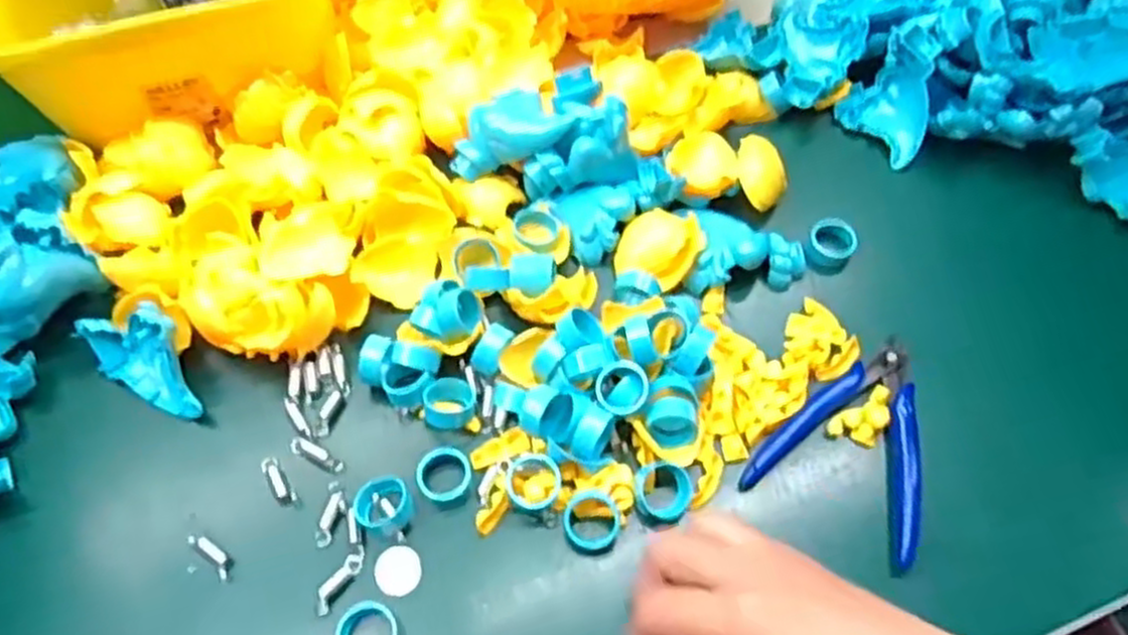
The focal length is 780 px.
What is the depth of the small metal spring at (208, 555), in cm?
35.9
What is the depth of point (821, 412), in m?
0.38
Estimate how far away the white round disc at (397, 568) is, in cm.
35.8
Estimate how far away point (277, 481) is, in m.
0.38
